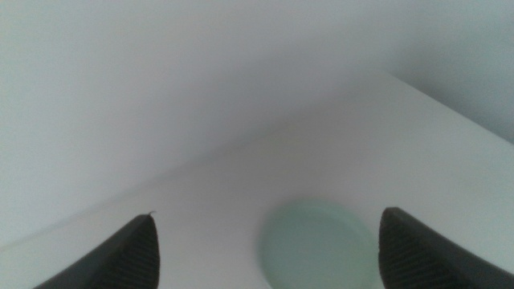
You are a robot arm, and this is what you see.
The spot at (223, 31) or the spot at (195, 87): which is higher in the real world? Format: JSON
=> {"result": "spot at (223, 31)"}
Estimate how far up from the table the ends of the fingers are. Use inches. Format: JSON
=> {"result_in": 16.5}
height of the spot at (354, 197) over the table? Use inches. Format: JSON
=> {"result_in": 0.0}
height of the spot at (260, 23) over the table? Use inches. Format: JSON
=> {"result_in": 9.3}
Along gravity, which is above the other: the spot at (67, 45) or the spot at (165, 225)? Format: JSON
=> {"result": "spot at (67, 45)"}
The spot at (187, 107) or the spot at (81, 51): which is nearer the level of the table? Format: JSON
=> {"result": "spot at (187, 107)"}
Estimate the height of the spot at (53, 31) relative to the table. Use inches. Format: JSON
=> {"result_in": 12.4}
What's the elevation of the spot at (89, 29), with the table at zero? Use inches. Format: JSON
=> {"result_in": 12.0}
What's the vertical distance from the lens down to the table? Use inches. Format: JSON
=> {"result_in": 20.5}
